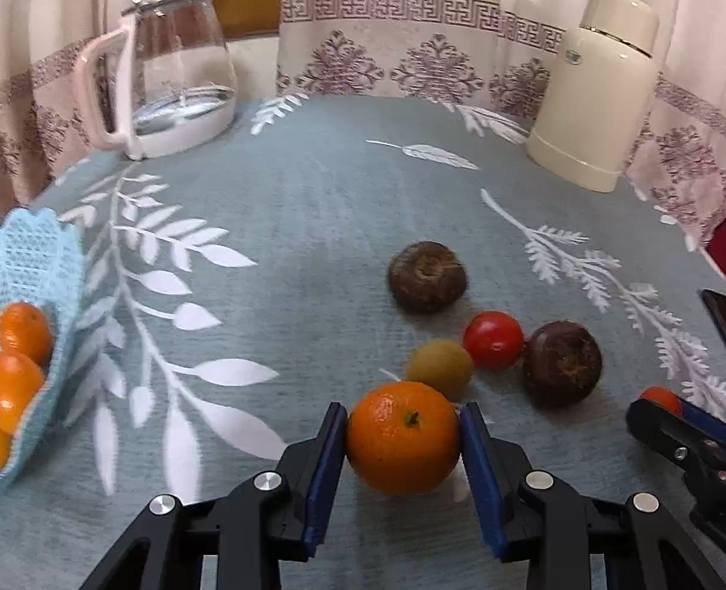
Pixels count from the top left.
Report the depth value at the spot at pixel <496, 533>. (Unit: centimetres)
6.0 cm
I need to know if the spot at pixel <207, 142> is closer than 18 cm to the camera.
No
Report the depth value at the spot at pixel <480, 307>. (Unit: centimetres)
19.9 cm
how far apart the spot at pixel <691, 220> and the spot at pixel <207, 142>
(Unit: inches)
41.4 in
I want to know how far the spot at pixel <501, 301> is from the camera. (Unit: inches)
8.0 in
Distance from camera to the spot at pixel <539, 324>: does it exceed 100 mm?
Yes
